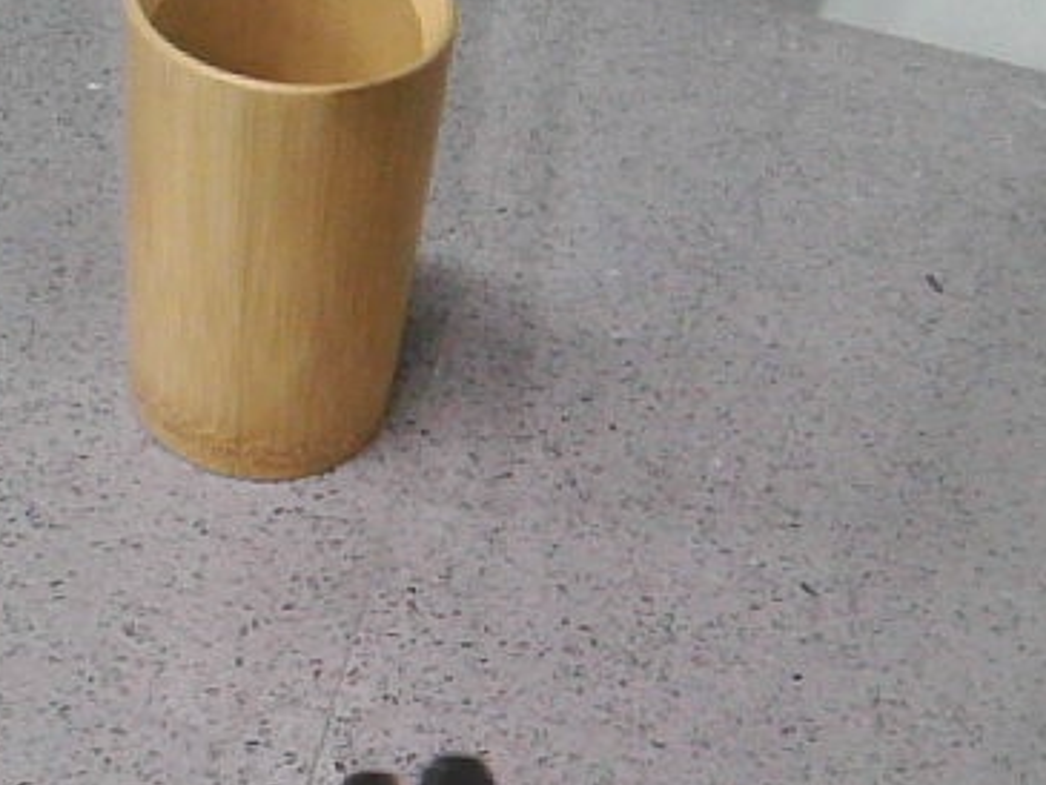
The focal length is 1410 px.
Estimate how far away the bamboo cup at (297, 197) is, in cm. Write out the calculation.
True size ≈ 7.5 cm
Endpoints: (130, 197), (425, 197)
Size in pixels = 425 − 130 = 295 px
Distance from the camera = focal length × true size ÷ size in pixels = 1410 × 7.5 ÷ 295 = 35.8 cm
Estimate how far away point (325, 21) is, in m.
0.381
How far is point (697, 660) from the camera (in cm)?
38.3
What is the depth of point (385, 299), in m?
0.376
